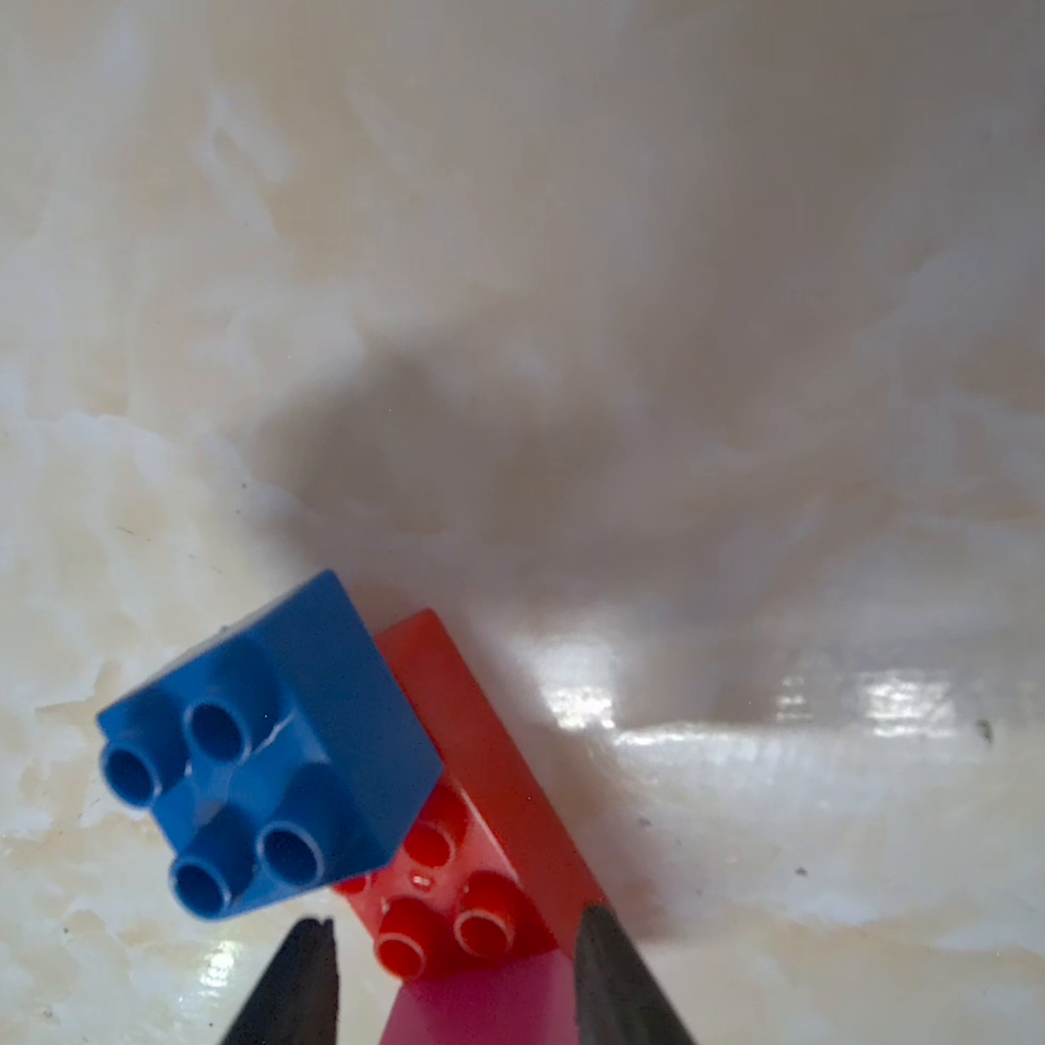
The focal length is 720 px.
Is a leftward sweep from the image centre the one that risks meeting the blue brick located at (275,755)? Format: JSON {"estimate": "yes"}
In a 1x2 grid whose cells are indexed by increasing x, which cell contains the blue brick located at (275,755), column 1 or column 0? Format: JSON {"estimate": "column 0"}
